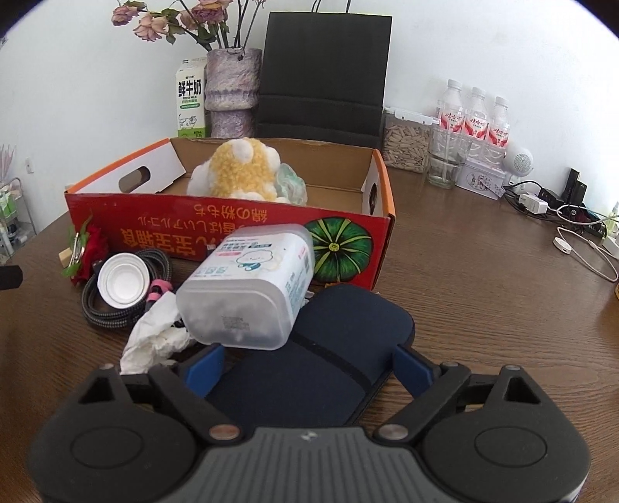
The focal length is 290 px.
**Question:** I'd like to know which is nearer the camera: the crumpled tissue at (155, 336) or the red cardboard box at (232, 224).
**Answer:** crumpled tissue

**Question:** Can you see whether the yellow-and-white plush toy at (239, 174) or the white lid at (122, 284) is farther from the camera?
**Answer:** yellow-and-white plush toy

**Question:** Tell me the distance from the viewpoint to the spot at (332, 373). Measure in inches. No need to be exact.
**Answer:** 6

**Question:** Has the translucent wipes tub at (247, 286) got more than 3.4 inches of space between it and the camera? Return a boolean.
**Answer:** True

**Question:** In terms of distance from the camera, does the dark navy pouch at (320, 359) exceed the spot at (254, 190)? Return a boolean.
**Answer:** False

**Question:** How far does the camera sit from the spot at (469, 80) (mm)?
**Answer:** 469

